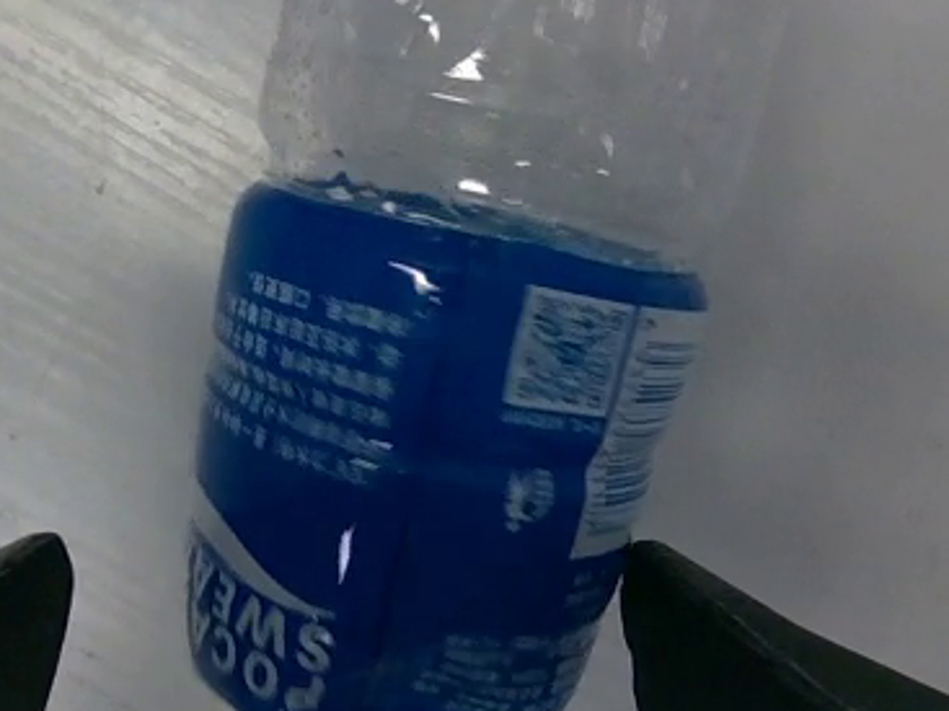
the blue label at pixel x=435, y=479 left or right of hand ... right
